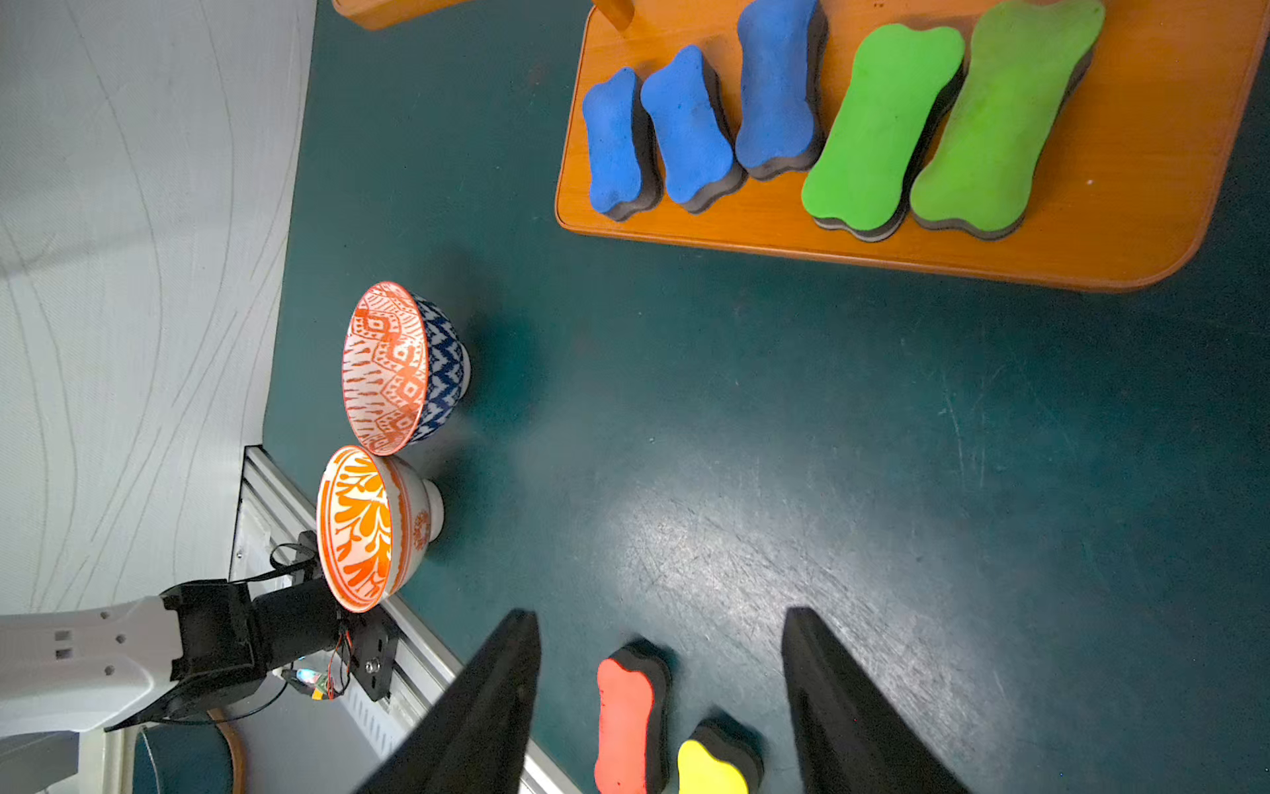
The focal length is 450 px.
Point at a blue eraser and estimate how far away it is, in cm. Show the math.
Location: (681, 92)
Opposite edges: (656, 139), (725, 120)
Size in pixels = √((725 − 656)² + (139 − 120)²) = 72 px
Actual size ≈ 3.6 cm
Distance from the camera = focal length × actual size ÷ size in pixels = 450 × 3.6 ÷ 72 = 22.5 cm
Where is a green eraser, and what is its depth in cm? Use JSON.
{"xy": [1029, 42], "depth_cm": 15.2}
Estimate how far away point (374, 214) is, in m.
0.448
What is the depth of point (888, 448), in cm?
19.9
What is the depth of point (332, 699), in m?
0.430
